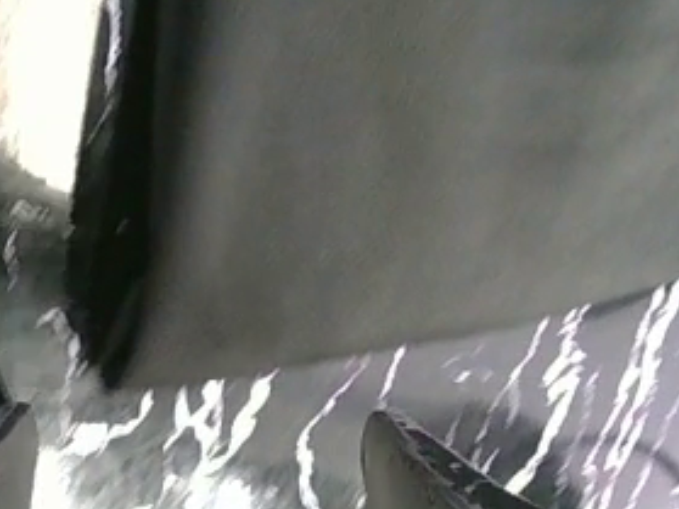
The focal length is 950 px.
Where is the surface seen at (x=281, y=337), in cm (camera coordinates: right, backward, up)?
(-1.1, -17.0, -1.5)

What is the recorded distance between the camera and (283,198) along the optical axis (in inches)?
6.22

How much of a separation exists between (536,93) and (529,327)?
79 mm

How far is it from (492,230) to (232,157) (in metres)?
0.07

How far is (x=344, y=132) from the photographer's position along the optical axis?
0.16 meters

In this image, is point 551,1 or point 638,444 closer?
point 551,1

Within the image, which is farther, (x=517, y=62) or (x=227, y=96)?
(x=517, y=62)

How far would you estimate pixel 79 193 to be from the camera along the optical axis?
0.454 feet

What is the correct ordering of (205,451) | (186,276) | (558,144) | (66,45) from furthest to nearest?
(558,144), (205,451), (186,276), (66,45)

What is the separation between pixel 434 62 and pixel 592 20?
0.04 meters

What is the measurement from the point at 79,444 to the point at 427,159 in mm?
81

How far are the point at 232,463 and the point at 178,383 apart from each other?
0.03m

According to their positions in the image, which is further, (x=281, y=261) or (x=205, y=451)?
(x=205, y=451)

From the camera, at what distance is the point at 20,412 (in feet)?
0.46

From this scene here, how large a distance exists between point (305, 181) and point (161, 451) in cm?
5.8

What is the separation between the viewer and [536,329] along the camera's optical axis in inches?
10.28

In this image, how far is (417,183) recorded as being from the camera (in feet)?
0.59

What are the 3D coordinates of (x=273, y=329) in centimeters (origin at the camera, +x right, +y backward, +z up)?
(-1.2, -16.8, -1.3)

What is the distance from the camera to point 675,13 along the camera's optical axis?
0.22m

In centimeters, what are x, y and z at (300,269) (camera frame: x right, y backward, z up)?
(-0.7, -16.6, -0.3)

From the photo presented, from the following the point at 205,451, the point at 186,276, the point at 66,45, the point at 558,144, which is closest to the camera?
the point at 66,45

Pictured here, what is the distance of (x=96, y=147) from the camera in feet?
0.45

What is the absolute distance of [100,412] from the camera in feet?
0.52
